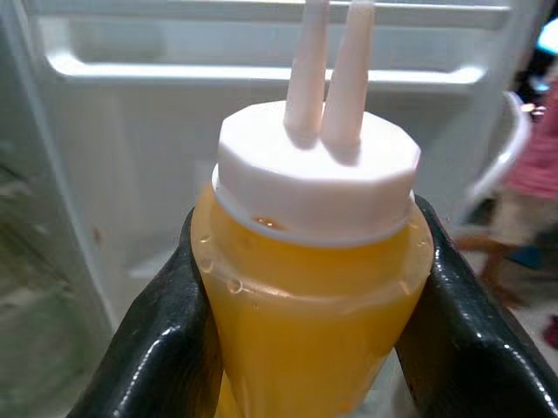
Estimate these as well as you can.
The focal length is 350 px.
Prompt: The spot at pixel (292, 395) is how far from the camera (centimeters)? Return JSON.
Response: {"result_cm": 7}

Prompt: What's the extra depth of the spot at pixel (175, 63) beyond the spot at pixel (175, 306) (centimeters)? Return JSON.
Response: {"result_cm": 22}

Prompt: Can you tell if the spot at pixel (399, 344) is closer to the camera than the spot at pixel (486, 96)? Return JSON.
Response: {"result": true}

Prompt: the depth at the spot at pixel (486, 16) (centimeters)? Return JSON.
Response: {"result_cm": 25}

Prompt: Distance of the spot at pixel (486, 16) relative to the spot at pixel (399, 344) (centimeters)? Return JSON.
Response: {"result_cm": 28}

Prompt: Give me the range from the camera to the spot at pixel (466, 80). I need it in centimeters. Return JSON.
Response: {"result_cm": 29}

